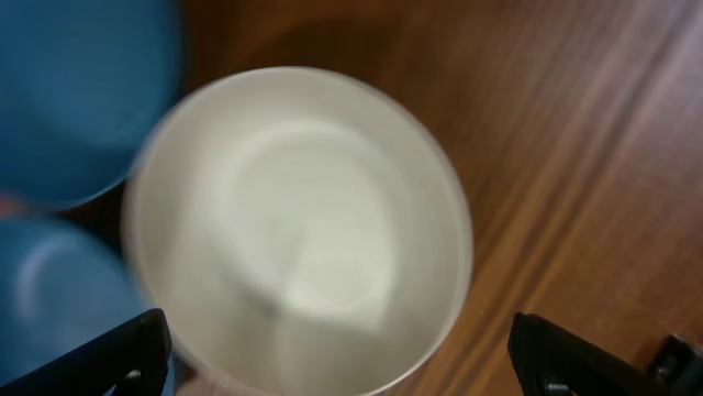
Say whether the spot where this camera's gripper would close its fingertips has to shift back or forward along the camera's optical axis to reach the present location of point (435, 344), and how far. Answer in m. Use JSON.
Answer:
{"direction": "forward", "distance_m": 0.111}

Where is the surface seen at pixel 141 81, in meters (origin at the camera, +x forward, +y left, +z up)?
(0.248, 0.145, 0.080)

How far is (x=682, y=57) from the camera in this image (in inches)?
7.54

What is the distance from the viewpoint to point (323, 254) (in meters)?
0.248

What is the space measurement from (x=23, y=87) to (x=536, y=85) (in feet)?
1.176

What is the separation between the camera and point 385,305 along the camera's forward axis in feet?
0.811

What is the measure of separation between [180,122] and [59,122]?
135 mm

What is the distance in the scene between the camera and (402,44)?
0.215m

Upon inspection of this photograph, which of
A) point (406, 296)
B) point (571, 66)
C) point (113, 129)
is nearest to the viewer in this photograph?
point (571, 66)

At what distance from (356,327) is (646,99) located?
225mm

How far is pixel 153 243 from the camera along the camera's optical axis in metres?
0.229

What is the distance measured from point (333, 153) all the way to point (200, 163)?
0.090 meters

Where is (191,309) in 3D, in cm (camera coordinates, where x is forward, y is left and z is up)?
(23.9, 10.6, -7.6)

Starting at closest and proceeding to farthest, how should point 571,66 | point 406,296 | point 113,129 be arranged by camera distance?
point 571,66 < point 406,296 < point 113,129

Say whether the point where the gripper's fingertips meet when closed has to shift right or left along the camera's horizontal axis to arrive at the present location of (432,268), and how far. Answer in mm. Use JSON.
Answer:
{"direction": "right", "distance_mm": 52}

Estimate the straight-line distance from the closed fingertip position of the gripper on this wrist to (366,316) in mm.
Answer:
164

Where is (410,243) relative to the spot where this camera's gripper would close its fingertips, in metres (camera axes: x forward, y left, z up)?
(0.136, -0.040, 0.004)

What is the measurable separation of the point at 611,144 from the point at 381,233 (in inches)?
5.71

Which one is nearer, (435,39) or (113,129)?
(435,39)

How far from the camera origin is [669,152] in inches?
7.89

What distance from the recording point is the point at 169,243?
23.8cm

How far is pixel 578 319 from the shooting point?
226 mm

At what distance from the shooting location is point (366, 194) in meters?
0.234

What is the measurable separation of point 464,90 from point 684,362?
0.216 metres

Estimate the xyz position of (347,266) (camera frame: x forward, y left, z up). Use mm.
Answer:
(246, 0, -48)

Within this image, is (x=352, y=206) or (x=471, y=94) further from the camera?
(x=352, y=206)

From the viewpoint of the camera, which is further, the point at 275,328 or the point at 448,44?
the point at 275,328
